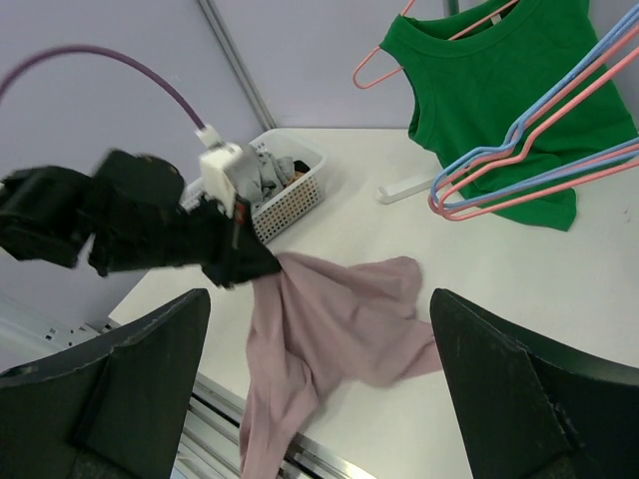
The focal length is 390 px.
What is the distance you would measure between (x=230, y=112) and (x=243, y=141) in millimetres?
94

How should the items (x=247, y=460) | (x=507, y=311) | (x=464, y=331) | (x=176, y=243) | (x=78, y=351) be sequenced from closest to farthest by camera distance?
(x=78, y=351) < (x=464, y=331) < (x=176, y=243) < (x=247, y=460) < (x=507, y=311)

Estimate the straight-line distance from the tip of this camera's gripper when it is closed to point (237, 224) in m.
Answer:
0.278

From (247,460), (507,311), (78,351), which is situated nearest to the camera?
(78,351)

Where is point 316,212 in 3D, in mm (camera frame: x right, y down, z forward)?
(-16, -69, 854)

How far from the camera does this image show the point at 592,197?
2.054 ft

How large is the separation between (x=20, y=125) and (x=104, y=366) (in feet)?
2.806

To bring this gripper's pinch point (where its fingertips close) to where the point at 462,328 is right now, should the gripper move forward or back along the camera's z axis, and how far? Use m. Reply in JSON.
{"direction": "back", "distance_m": 0.033}

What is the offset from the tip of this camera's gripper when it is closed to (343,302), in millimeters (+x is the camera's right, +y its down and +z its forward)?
(30, 62, 390)

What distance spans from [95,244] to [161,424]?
30.3cm

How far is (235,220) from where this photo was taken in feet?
1.338

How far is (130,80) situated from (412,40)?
0.644m

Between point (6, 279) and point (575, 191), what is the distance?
1.050 metres

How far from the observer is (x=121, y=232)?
12.96 inches

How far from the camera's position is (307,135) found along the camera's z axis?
110.5 cm

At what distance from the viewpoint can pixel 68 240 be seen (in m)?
0.322

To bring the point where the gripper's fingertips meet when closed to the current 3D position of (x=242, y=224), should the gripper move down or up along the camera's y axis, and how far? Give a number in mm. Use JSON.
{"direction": "up", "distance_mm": 40}

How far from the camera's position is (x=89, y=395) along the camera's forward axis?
0.241 feet

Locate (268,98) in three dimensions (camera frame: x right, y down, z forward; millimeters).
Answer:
(-159, -418, 1120)

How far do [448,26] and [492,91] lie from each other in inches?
4.92

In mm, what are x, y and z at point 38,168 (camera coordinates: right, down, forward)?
(-244, -65, 331)

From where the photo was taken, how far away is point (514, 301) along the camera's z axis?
0.555 meters

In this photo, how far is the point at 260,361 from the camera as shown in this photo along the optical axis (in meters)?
0.516

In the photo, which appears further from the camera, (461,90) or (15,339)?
(15,339)

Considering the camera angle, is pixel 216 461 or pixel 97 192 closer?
pixel 97 192

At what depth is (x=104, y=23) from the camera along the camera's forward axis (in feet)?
2.589

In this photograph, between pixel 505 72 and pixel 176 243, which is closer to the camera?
pixel 176 243
